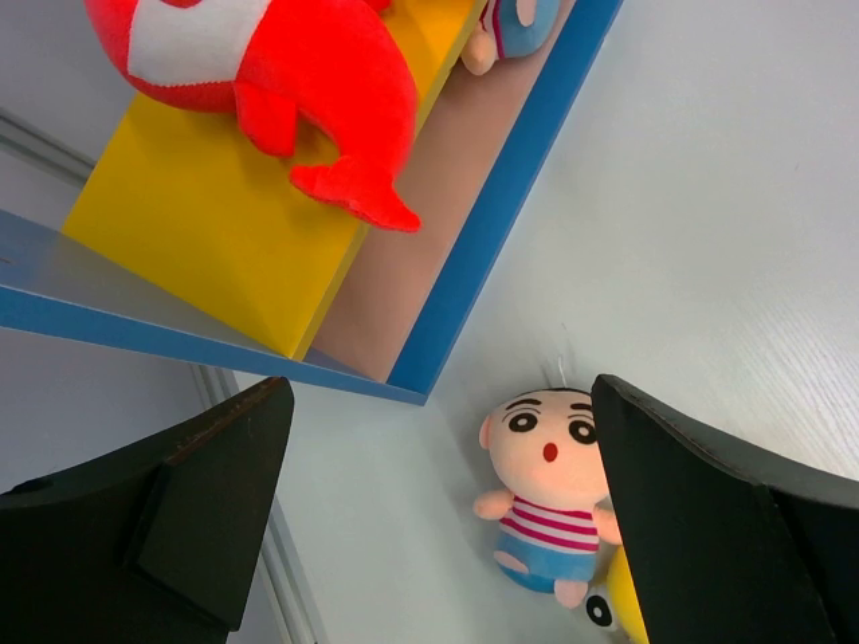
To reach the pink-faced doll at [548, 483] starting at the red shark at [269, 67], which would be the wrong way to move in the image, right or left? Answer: Left
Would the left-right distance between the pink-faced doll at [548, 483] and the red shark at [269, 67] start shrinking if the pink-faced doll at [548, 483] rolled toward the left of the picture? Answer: Yes
